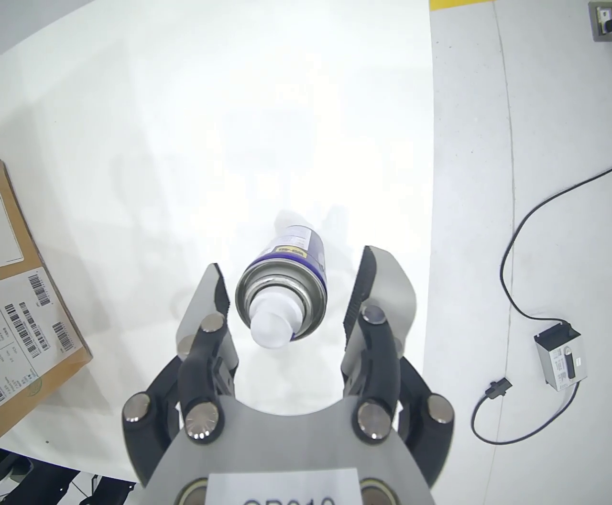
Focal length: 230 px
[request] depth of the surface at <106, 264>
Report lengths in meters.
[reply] 0.211 meters.
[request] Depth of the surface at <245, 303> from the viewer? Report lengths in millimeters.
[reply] 96 millimeters.
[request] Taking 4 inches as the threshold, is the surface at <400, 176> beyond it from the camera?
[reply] Yes.
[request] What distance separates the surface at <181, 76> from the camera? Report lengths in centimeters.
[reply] 15.7 centimeters.
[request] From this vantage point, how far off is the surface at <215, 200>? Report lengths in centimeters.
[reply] 18.2 centimeters.
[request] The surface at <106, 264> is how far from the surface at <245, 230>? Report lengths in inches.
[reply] 5.7 inches.
